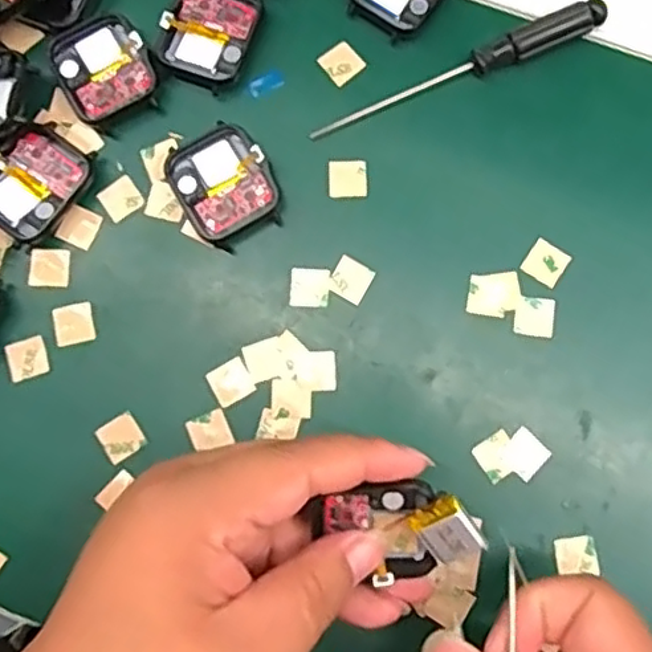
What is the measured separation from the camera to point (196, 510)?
0.23 metres

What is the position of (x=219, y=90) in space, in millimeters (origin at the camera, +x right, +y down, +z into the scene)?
(-45, -99, 318)

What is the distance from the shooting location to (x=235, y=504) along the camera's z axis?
23.5 cm

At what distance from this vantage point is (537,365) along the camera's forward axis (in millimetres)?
304

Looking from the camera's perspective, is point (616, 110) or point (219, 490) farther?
point (616, 110)

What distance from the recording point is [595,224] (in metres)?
0.31

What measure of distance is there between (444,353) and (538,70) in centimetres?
12.5

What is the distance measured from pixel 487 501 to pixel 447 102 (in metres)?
0.16

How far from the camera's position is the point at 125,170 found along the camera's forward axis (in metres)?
0.32

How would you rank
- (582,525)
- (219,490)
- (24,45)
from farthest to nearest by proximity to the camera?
(24,45)
(582,525)
(219,490)

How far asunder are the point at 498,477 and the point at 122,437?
148 millimetres

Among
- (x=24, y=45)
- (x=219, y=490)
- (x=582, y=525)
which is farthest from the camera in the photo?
(x=24, y=45)

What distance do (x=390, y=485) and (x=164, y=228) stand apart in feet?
0.46

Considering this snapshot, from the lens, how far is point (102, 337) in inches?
12.49

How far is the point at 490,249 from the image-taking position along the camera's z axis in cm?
30.8

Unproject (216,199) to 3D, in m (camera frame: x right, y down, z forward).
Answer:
(-0.044, -0.052, 0.311)

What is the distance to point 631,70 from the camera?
30.9 cm

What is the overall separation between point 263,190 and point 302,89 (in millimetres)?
49

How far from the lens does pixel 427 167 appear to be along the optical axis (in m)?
0.31

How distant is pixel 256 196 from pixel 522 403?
13.4cm

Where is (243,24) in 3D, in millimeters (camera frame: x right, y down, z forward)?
(-35, -128, 319)

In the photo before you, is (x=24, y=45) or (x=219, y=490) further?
(x=24, y=45)
